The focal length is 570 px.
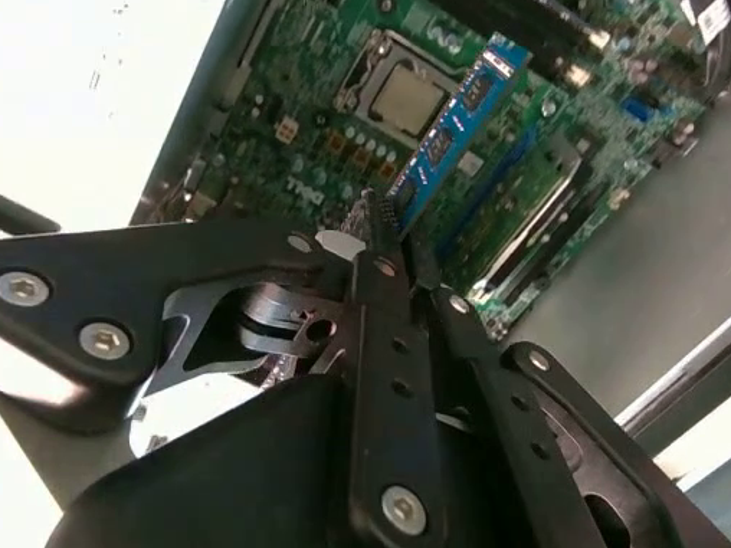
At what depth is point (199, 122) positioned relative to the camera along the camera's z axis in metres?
0.299

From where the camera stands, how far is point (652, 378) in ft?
0.867

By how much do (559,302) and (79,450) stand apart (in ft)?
1.200

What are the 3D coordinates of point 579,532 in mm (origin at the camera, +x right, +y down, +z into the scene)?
(28, 34, 75)

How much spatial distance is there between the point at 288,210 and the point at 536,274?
174mm

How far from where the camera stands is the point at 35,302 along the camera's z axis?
7.3 centimetres

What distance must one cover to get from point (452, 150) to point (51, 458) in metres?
0.118

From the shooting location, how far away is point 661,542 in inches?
3.53

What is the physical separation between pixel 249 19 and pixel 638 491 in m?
0.270

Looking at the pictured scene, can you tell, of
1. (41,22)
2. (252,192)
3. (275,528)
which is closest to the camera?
(275,528)

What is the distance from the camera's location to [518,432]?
0.295 feet

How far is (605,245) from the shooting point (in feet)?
1.238

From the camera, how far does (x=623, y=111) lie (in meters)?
0.345

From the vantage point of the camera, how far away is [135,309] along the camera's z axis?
8.0 centimetres

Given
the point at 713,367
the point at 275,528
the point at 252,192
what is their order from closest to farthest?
the point at 275,528 < the point at 713,367 < the point at 252,192

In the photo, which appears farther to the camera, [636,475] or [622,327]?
[622,327]

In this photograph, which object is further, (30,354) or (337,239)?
(337,239)

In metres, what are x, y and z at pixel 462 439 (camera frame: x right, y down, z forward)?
(0.016, 0.027, 0.093)

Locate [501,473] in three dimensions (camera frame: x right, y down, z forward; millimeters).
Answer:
(20, 29, 83)

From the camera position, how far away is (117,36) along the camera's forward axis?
19.0 centimetres

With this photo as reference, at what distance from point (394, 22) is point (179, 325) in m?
0.275

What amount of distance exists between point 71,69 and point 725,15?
0.276 meters

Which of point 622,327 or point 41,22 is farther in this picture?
point 622,327
